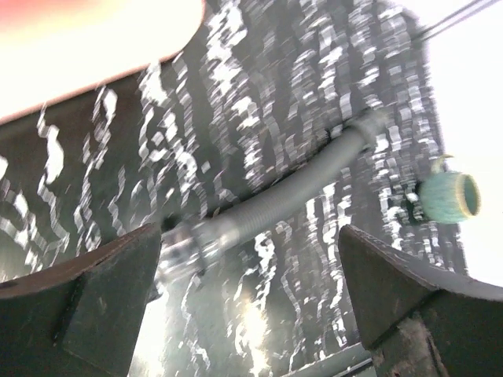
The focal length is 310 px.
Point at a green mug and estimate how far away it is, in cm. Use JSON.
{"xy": [449, 195], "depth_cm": 58.4}
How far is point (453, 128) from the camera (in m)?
0.774
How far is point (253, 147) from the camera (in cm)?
44.2
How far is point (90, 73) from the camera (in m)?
0.314
